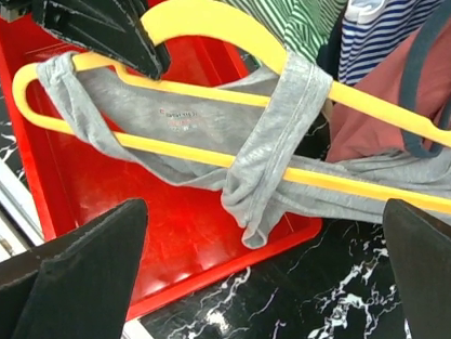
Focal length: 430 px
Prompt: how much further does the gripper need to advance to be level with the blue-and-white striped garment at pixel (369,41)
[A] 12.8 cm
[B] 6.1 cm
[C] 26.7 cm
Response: [C]

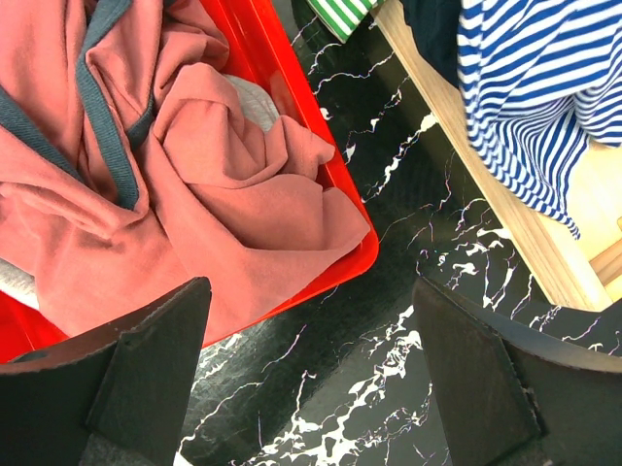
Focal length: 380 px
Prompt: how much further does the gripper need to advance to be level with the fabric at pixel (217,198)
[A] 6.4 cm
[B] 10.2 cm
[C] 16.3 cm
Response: [A]

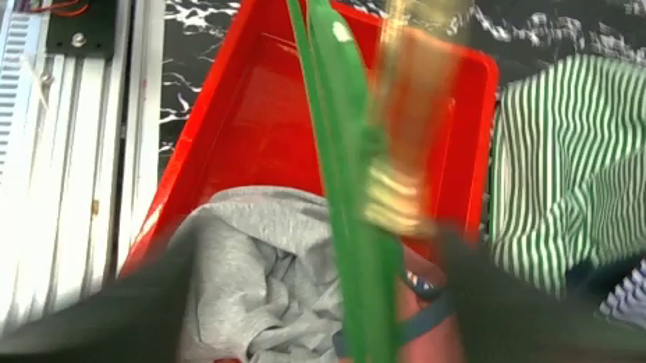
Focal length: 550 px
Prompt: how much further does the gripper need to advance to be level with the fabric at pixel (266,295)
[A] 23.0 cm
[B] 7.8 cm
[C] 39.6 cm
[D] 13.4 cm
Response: [D]

